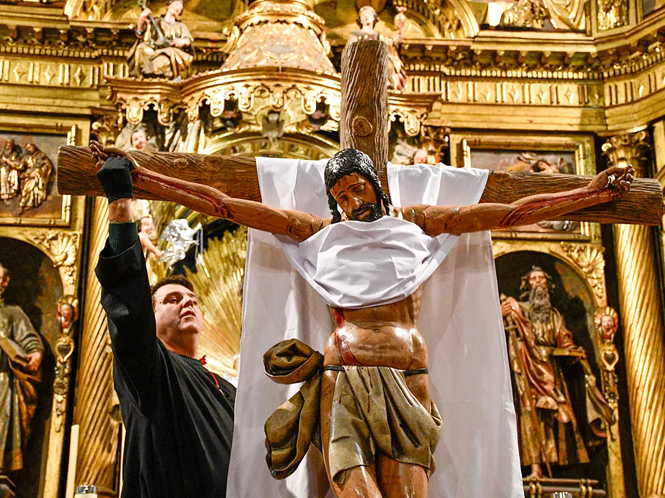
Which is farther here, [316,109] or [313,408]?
[316,109]

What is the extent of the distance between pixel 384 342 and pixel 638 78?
6.36 meters

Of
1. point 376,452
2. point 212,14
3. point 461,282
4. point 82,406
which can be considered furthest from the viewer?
point 212,14

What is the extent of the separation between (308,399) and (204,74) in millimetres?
4981

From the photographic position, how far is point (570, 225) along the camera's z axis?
838 centimetres

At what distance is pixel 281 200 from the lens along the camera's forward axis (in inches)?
145

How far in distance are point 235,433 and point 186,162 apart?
3.40 ft

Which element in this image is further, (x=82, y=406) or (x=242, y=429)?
(x=82, y=406)

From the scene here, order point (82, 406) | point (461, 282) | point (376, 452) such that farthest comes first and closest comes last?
point (82, 406)
point (461, 282)
point (376, 452)

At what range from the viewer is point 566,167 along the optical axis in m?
8.63

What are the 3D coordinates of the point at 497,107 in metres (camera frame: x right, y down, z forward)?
(1.52, -1.31, 8.75)

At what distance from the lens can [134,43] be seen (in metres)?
8.36

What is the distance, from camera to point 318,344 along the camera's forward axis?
3.50 metres

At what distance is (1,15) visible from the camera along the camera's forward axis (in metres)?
8.45

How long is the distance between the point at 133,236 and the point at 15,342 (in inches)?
191

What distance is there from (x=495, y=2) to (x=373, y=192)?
6300mm

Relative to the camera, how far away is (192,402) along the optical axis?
140 inches

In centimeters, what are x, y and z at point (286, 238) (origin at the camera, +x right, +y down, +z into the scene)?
(-17, -4, 349)

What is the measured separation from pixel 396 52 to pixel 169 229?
8.62ft

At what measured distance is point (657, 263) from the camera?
810 cm

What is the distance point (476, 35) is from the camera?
29.2ft

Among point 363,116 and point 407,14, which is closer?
point 363,116

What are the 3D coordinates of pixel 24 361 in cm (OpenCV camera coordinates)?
(-243, 89, 751)
